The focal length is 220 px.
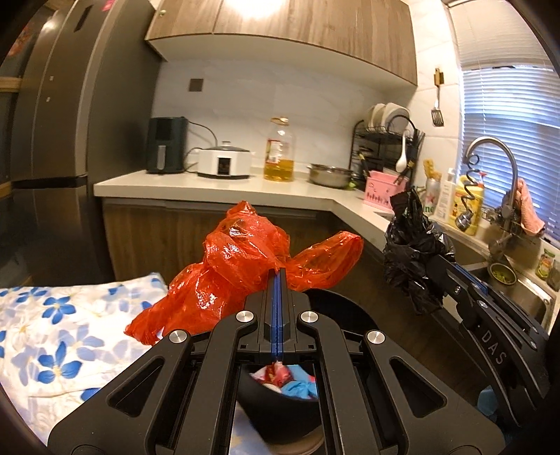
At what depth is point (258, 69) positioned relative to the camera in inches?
41.89

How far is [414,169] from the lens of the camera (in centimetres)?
100.0

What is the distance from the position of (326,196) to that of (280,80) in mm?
840

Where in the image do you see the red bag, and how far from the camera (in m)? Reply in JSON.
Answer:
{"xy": [244, 266], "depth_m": 0.128}

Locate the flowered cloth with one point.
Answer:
(52, 336)

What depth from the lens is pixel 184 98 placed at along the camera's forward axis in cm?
105.4

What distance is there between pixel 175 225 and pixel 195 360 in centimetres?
77.7

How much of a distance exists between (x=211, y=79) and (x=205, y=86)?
56 millimetres

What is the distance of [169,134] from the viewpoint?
917 millimetres

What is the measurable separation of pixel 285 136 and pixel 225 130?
1.270 ft

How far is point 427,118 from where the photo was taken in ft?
2.812

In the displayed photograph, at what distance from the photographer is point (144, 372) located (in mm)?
47

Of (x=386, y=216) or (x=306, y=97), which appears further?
(x=306, y=97)

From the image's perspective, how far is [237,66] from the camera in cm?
103.8

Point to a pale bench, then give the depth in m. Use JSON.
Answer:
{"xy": [223, 187], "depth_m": 0.757}

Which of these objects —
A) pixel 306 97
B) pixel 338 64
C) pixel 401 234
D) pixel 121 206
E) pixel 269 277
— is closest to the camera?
pixel 269 277

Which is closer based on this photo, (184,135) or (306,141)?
(184,135)

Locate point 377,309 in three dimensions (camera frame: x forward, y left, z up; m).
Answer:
(0.485, -0.261, -0.226)

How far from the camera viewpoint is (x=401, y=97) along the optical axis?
3.408 ft

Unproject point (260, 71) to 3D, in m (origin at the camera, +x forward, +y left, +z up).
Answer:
(1.072, 0.102, 0.929)
